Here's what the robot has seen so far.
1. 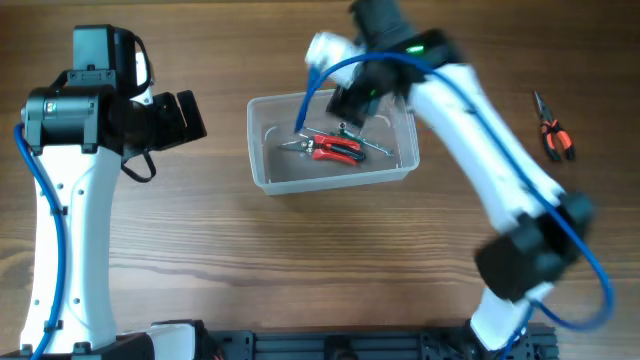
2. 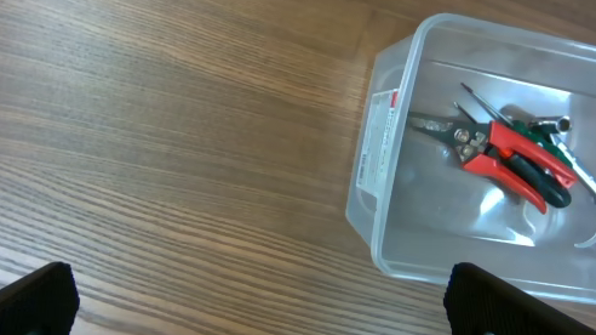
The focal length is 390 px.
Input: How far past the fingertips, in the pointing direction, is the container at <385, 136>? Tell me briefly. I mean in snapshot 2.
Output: The approach depth from the fingertips to the container at <385, 136> is about 18.4 cm.
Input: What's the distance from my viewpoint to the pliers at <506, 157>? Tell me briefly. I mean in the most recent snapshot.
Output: The depth of the pliers at <506, 157> is 35.7 cm.
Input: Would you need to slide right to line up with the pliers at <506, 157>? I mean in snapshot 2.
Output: yes
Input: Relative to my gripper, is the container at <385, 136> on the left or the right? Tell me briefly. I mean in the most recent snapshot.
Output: Measured against the claw, the container at <385, 136> lies right.
